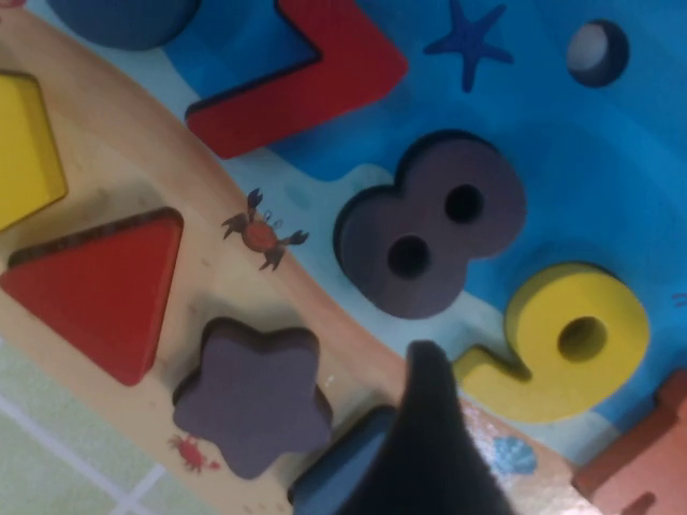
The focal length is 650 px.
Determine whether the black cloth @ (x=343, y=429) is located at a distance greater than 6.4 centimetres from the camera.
The camera can't see the black cloth from here.
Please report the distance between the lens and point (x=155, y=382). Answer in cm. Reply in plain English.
The camera is 14.5 centimetres from point (x=155, y=382).
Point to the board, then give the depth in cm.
(x=537, y=129), 13.3 centimetres
